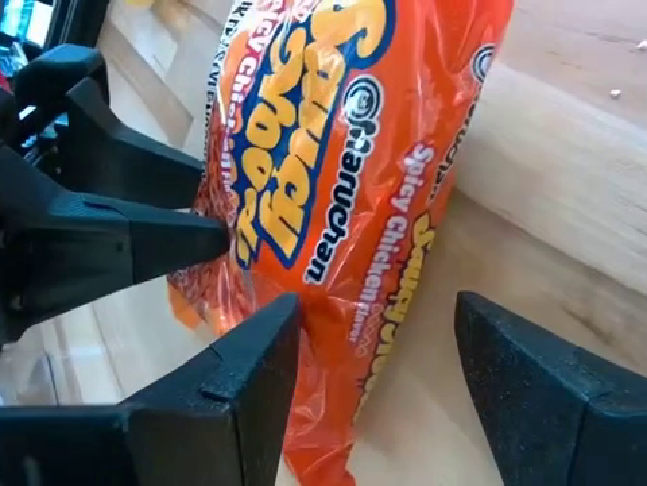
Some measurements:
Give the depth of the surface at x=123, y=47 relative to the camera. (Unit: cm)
~33.7cm.

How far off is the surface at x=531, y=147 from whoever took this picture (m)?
~0.112m.

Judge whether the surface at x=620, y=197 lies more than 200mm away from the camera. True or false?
False.

